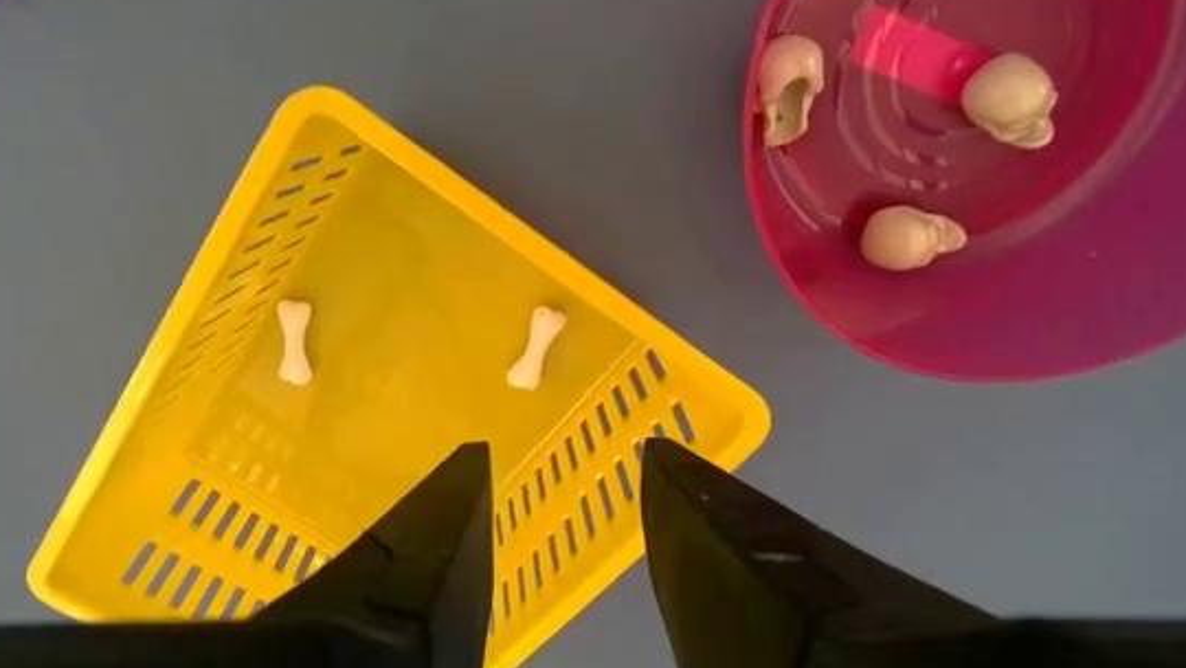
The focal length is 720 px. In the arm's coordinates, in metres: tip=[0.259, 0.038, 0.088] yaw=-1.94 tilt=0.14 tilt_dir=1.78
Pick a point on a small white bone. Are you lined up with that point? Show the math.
Small white bone: pixel (526, 374)
Spot straight below the gripper: (582, 287)
Error right in the picture: about -0.014 m
Error up in the picture: about -0.024 m
Picture right, in the arm's axes = (cos(yaw), sin(yaw)) = (cos(-1.94), sin(-1.94)) = (-0.361, -0.933)
Picture up, in the arm's axes = (-sin(yaw), cos(yaw)) = (0.933, -0.361)
Move = error right * picture right + error up * picture up = -0.014 * (-0.361, -0.933) + (-0.024) * (0.933, -0.361) = (-0.017, 0.022) m
Target = tip + move = (0.259, 0.038) + (-0.017, 0.022) = (0.242, 0.060) m
Length of the move = sqrt((-0.017)^2 + 0.022^2) = 0.028 m
Lined up (within 0.02 m)? 0.028 >= 0.02, so no
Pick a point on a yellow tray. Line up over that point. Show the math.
Yellow tray: pixel (247, 466)
Spot straight below the gripper: (582, 287)
Error right in the picture: about -0.101 m
Error up in the picture: about -0.061 m
Picture right, in the arm's axes = (cos(yaw), sin(yaw)) = (cos(-1.94), sin(-1.94)) = (-0.361, -0.933)
Picture up, in the arm's axes = (-sin(yaw), cos(yaw)) = (0.933, -0.361)
Move = error right * picture right + error up * picture up = -0.101 * (-0.361, -0.933) + (-0.061) * (0.933, -0.361) = (-0.020, 0.116) m
Target = tip + move = (0.259, 0.038) + (-0.020, 0.116) = (0.239, 0.154) m
Length of the move = sqrt((-0.020)^2 + 0.116^2) = 0.118 m
Lined up before the move (within 0.02 m)? 0.118 >= 0.02, so no
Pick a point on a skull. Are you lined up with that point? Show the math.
Skull: pixel (1009, 93)
Spot straight below the gripper: (582, 287)
Error right in the picture: about 0.089 m
Error up in the picture: about 0.050 m
Picture right, in the arm's axes = (cos(yaw), sin(yaw)) = (cos(-1.94), sin(-1.94)) = (-0.361, -0.933)
Picture up, in the arm's axes = (-sin(yaw), cos(yaw)) = (0.933, -0.361)
Move = error right * picture right + error up * picture up = 0.089 * (-0.361, -0.933) + 0.050 * (0.933, -0.361) = (0.015, -0.101) m
Target = tip + move = (0.259, 0.038) + (0.015, -0.101) = (0.274, -0.063) m
Length of the move = sqrt(0.015^2 + (-0.101)^2) = 0.102 m
Lined up (within 0.02 m)? 0.102 >= 0.02, so no
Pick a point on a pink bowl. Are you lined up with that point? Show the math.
Pink bowl: pixel (1066, 291)
Spot straight below the gripper: (582, 287)
Error right in the picture: about 0.109 m
Error up in the picture: about 0.009 m
Picture right, in the arm's axes = (cos(yaw), sin(yaw)) = (cos(-1.94), sin(-1.94)) = (-0.361, -0.933)
Picture up, in the arm's axes = (-sin(yaw), cos(yaw)) = (0.933, -0.361)
Move = error right * picture right + error up * picture up = 0.109 * (-0.361, -0.933) + 0.009 * (0.933, -0.361) = (-0.031, -0.105) m
Target = tip + move = (0.259, 0.038) + (-0.031, -0.105) = (0.228, -0.067) m
Length of the move = sqrt((-0.031)^2 + (-0.105)^2) = 0.109 m
Lined up (within 0.02 m)? 0.109 >= 0.02, so no
